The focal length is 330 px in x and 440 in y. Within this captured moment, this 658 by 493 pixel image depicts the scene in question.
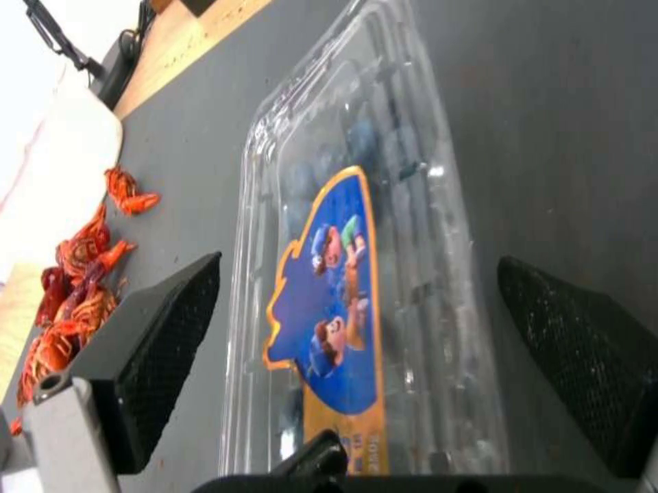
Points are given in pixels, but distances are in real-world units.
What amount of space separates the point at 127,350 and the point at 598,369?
0.360 feet

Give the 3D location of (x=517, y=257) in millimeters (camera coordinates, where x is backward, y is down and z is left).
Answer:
(-123, 3, -69)

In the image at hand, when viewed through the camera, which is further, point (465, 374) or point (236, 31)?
point (236, 31)

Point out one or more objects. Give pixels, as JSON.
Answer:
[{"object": "takeout container lid", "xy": [343, 295]}]

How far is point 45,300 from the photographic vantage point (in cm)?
36.4

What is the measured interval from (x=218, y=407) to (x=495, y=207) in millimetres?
166

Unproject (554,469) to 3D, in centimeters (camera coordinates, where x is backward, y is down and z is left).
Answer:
(-9.9, 5.0, -6.7)

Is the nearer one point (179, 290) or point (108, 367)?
point (108, 367)

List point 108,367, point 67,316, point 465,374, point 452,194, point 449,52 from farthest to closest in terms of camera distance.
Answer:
point 67,316
point 449,52
point 452,194
point 465,374
point 108,367

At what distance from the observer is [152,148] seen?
400mm

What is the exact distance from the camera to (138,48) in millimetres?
579

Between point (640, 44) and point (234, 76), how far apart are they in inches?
11.92

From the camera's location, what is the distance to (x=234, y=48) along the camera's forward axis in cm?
35.3

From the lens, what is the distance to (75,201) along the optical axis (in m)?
0.406

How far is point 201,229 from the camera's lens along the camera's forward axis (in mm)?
270

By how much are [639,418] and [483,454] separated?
5.0 cm

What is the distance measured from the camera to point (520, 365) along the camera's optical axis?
0.112m

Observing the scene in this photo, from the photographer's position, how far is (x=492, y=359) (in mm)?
117
